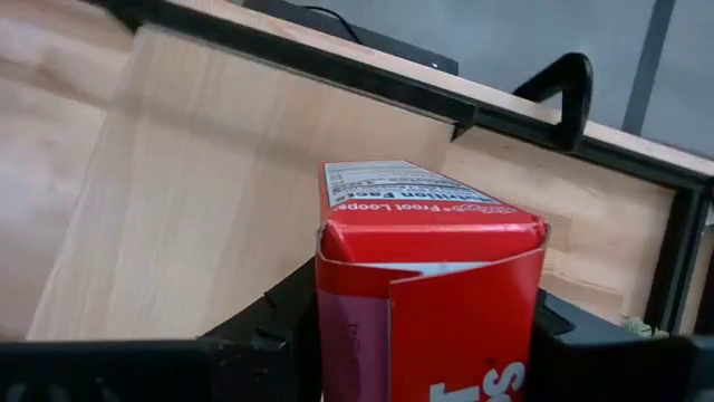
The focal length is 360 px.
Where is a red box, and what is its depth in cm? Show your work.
Location: (430, 258)
Edges: (317, 281), (538, 281)
Span in the image = 538 − 317 = 221 px
Actual span ≈ 3.9 cm
Distance = focal length × actual span ÷ span in the image = 360 × 3.9 ÷ 221 = 6.4 cm
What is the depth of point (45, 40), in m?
0.350
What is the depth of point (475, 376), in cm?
6.4
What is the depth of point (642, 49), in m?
1.189
